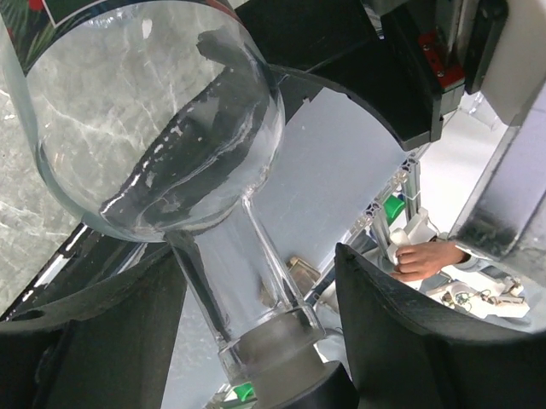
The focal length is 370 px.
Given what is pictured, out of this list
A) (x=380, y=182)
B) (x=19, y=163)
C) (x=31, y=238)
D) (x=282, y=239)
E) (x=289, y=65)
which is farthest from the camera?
(x=380, y=182)

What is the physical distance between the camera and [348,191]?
63.4 cm

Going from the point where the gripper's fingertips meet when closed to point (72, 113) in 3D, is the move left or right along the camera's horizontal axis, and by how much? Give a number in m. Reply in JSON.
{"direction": "left", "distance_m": 0.054}

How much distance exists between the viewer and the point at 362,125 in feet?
1.741

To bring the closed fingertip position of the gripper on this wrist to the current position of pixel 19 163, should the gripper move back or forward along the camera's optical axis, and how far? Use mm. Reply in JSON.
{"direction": "forward", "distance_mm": 88}

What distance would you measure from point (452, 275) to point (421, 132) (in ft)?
2.789

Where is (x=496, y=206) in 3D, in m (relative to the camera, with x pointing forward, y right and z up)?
(0.073, 0.045, 0.000)

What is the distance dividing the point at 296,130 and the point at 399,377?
370 millimetres

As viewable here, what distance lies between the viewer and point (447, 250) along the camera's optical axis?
799 mm

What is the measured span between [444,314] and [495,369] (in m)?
0.033

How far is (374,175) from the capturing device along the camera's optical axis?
679 millimetres

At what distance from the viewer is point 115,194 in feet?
0.363

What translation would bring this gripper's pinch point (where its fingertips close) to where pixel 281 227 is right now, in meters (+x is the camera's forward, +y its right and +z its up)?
(0.383, 0.016, -0.015)

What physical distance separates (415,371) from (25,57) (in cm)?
12.9

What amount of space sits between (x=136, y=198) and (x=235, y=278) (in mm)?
38

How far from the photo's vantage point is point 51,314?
74mm

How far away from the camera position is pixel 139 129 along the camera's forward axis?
0.107 m

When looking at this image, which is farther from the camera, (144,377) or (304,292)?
(304,292)

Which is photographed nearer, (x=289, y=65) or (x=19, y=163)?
(x=289, y=65)

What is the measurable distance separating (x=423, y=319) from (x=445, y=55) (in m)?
0.087

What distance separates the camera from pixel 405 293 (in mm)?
92

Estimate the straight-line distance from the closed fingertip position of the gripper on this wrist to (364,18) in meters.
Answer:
0.113

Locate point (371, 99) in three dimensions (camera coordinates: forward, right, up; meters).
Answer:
(0.160, 0.043, 0.046)

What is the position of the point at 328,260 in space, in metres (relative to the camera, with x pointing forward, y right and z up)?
(0.756, 0.115, -0.115)

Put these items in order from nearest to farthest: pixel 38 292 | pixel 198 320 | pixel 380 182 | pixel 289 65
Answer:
pixel 289 65 → pixel 38 292 → pixel 198 320 → pixel 380 182

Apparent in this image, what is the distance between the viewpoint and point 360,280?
4.20 inches
